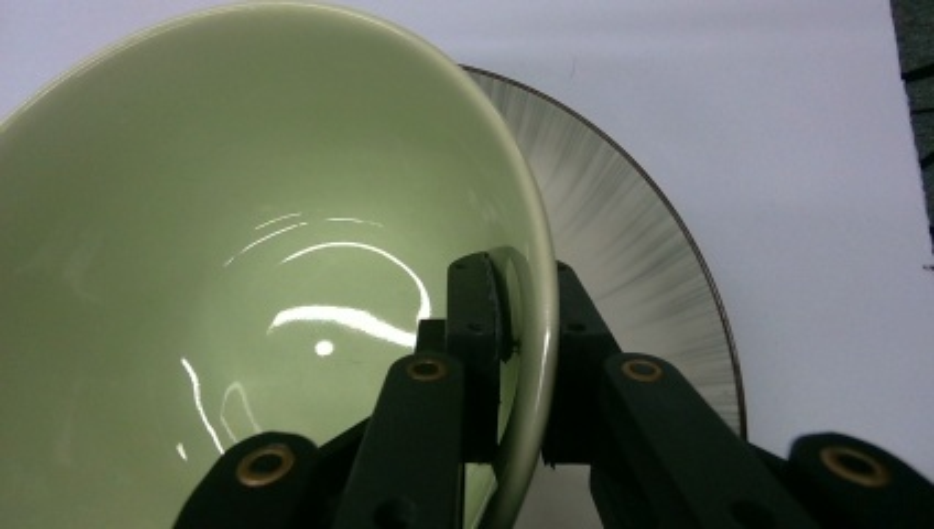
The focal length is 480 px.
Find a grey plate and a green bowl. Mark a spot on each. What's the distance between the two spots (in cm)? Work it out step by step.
Grey plate: at (648, 265), depth ≈ 11.0 cm
Green bowl: at (274, 274), depth ≈ 12.6 cm
Offset in the image plane ≈ 9.3 cm
Depth offset = 12.6 - 11.0 = 1.6 cm
Straight-line distance = sqrt(offset in the image plane^2 + depth offset^2) = sqrt(9.3^2 + 1.6^2) = 9.4 cm
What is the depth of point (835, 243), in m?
0.12
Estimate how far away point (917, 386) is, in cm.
11.0
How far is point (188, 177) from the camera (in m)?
0.11
